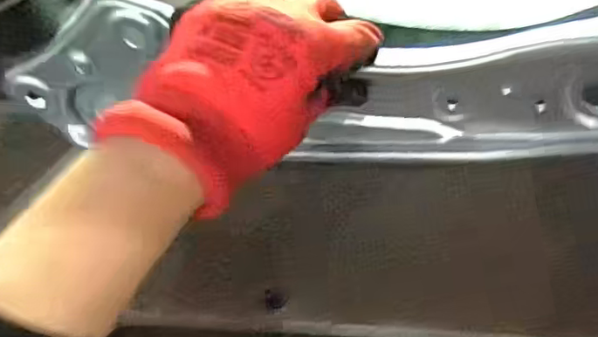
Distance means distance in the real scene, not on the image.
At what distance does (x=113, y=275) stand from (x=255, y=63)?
0.322 feet

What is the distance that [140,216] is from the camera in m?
0.24

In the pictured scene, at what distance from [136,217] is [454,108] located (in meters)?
0.18

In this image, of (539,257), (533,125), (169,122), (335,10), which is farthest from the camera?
(539,257)

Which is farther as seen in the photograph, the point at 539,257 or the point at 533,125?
the point at 539,257

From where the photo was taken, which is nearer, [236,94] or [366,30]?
[236,94]

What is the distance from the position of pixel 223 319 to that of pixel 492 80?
24.0 centimetres

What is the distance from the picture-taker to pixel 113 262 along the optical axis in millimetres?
231

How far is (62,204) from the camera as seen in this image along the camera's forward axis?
236mm

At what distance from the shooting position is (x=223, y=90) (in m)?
0.24

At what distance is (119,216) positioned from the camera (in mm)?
229

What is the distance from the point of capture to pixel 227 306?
0.41 metres

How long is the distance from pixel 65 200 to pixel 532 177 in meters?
0.30

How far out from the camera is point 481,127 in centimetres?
32.0

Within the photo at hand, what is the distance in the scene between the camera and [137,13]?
32.4 centimetres

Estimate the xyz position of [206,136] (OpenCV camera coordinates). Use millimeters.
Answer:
(-36, -13, 240)

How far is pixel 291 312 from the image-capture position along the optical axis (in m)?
0.42

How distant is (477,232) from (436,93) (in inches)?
5.59

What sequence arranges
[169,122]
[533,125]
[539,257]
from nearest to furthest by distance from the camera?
[169,122] → [533,125] → [539,257]

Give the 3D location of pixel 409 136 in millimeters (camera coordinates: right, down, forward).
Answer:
(66, -19, 338)

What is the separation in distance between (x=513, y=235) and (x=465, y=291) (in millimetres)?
54

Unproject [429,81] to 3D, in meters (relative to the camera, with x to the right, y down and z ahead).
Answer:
(0.074, -0.049, 0.317)

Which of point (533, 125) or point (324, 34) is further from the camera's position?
point (533, 125)
